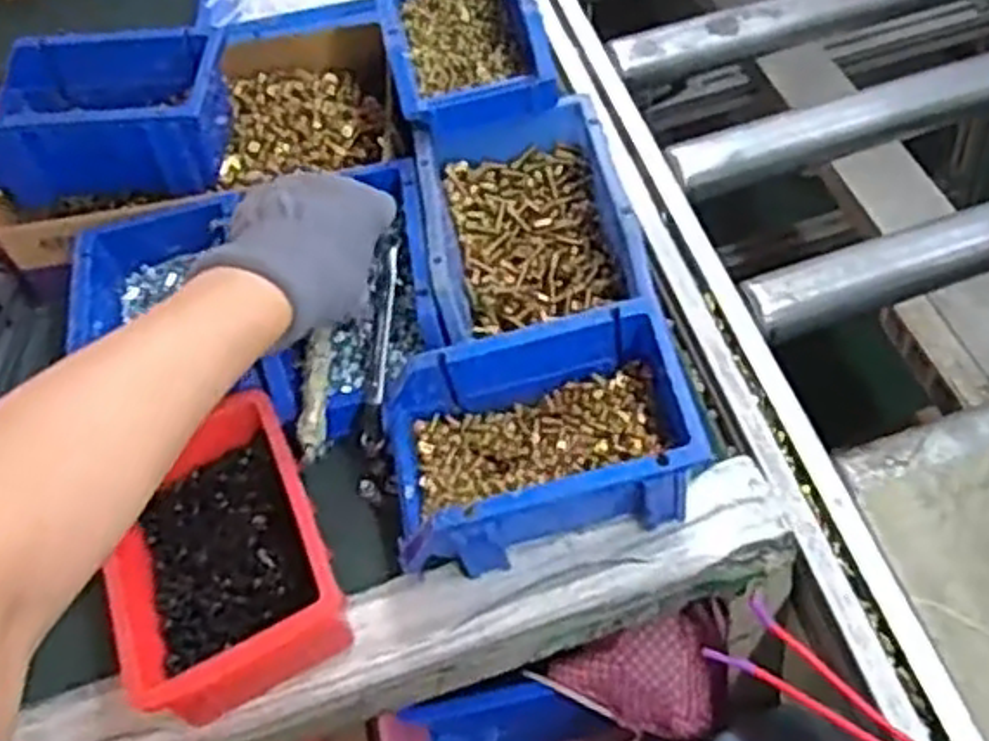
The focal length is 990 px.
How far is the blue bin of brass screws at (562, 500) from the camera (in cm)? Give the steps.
Edge pixels: (395, 484), (699, 408)
Actual size ≈ 16.7 cm
Size in pixels = √((699 - 395)² + (484 - 408)²) = 313 px
Depth = focal length × actual size / size in pixels = 990 × 16.7 / 313 = 52.8 cm
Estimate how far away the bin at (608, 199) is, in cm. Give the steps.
Edge pixels: (573, 95), (619, 301)
Actual size ≈ 13.2 cm
Size in pixels = √((619 - 573)² + (301 - 95)²) = 211 px
Depth = focal length × actual size / size in pixels = 990 × 13.2 / 211 = 61.9 cm
